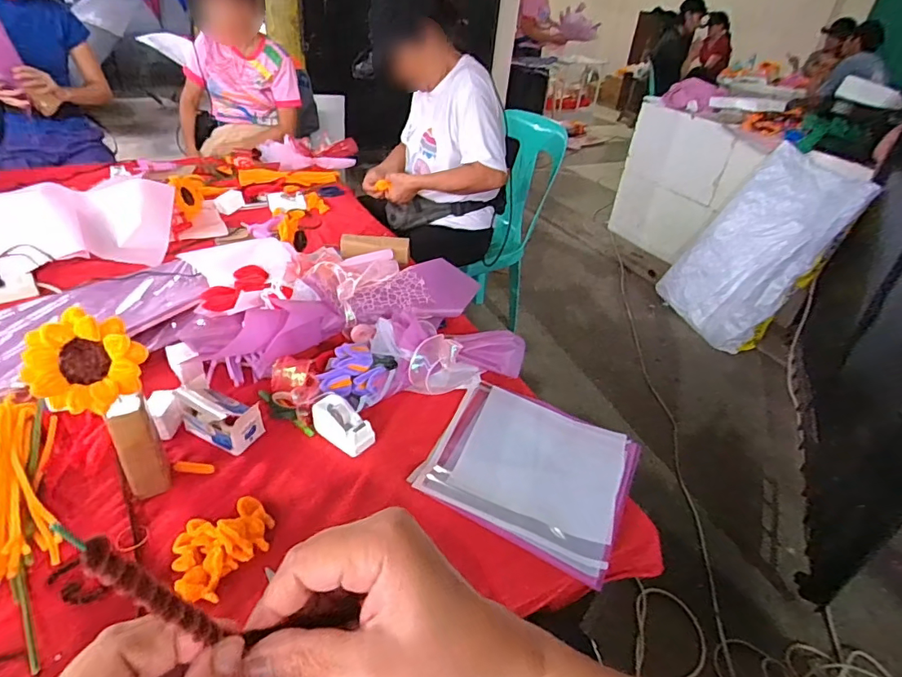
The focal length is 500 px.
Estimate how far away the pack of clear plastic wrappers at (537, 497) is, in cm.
76.0
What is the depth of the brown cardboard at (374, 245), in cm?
113.4
